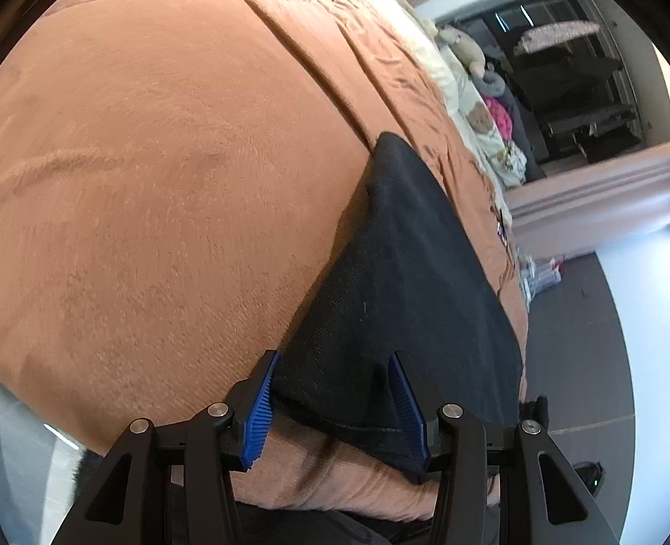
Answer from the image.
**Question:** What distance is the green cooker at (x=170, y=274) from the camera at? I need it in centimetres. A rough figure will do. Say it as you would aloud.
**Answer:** not visible

**Question:** Locate a brown blanket with one point.
**Answer:** (x=152, y=175)

